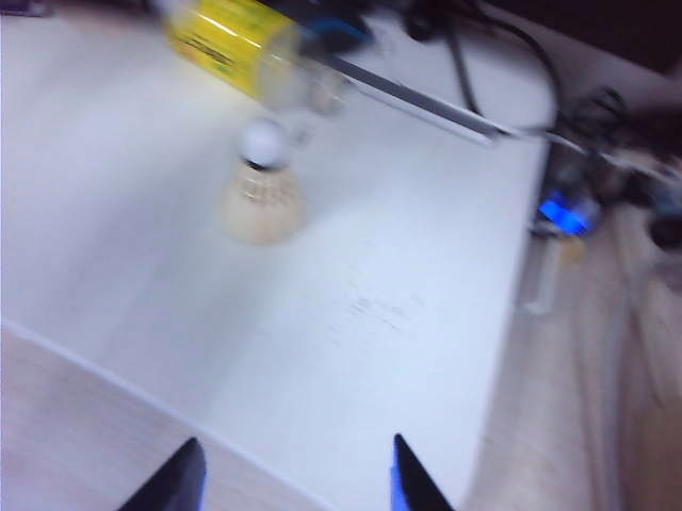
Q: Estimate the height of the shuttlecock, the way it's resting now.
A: 8.2 cm
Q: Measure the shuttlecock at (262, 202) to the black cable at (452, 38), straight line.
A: 28.9 cm
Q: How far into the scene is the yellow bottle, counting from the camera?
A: 35.7 cm
